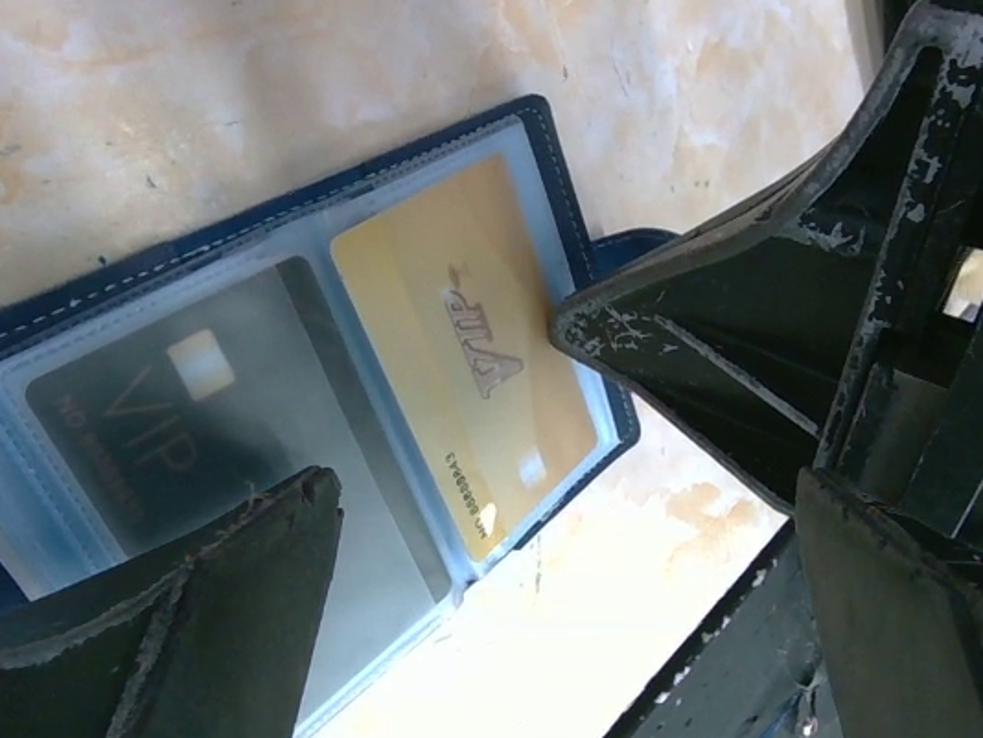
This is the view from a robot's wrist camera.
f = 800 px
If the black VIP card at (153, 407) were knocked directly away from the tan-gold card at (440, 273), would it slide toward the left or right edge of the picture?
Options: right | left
left

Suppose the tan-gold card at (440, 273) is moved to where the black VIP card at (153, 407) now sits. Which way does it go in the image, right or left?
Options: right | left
left

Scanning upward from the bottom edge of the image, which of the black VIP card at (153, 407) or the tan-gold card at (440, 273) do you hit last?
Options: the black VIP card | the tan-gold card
the tan-gold card

